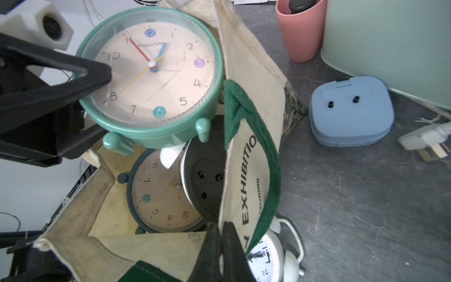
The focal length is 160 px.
With the camera looking straight north, which compass direction, west or east, leads from the alarm clock at pixel column 154, row 108 toward the pink cup at pixel column 301, row 25? -> east
To make the pink cup at pixel column 301, row 25 bump the alarm clock at pixel column 154, row 108 by a sideways shove, should the shove go leftward or rightward, as the camera sees it? -> leftward
Were both items moved onto the same ray from the camera without changing their distances, which would be the occluded one, the alarm clock at pixel column 154, row 108 or the pink cup at pixel column 301, row 25? -> the pink cup
Would the alarm clock at pixel column 154, row 108 need a longer hook than the pink cup at pixel column 301, row 25 to pull it in to the camera? -> no
